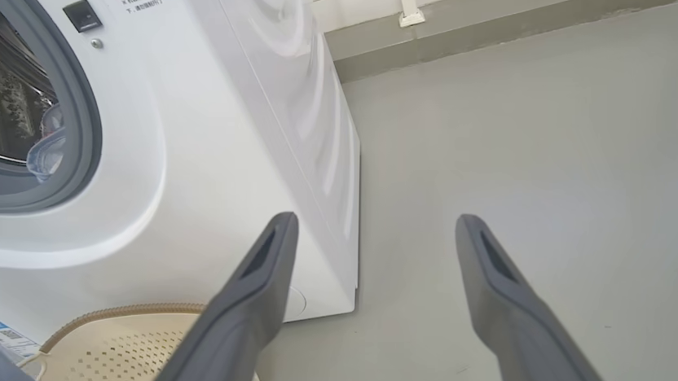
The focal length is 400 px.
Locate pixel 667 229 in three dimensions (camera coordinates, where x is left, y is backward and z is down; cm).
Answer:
(-43.2, -50.7, 5.2)

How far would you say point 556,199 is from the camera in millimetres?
599

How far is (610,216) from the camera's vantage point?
547 mm

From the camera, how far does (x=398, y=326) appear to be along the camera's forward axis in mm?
543

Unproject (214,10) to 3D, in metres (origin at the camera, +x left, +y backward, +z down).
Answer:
(0.101, -0.326, -0.146)

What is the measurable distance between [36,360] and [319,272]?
36.4 centimetres

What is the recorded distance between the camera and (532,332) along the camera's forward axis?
7.6 cm

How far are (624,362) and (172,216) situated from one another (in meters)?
0.503

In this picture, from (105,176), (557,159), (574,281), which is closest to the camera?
(105,176)

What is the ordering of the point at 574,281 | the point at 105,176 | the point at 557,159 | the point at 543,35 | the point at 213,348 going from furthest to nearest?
1. the point at 543,35
2. the point at 557,159
3. the point at 574,281
4. the point at 105,176
5. the point at 213,348

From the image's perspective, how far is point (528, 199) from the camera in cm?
62.0

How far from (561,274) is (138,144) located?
515 millimetres

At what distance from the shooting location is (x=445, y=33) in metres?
1.002

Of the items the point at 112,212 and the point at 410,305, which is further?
the point at 410,305

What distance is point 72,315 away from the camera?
0.587 metres

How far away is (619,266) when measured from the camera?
495 mm

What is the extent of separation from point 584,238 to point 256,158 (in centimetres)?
45.1

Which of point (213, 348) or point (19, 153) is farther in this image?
point (19, 153)

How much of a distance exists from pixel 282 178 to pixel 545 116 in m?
0.582

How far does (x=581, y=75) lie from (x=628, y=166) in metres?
0.300

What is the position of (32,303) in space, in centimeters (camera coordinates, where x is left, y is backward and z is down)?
(41.0, -57.1, 15.1)

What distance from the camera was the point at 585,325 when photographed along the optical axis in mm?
462
